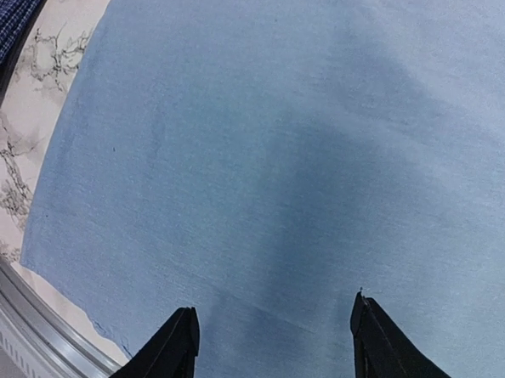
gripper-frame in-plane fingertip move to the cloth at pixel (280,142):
right 0.01 m and up 0.04 m
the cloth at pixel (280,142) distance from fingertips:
0.08 m
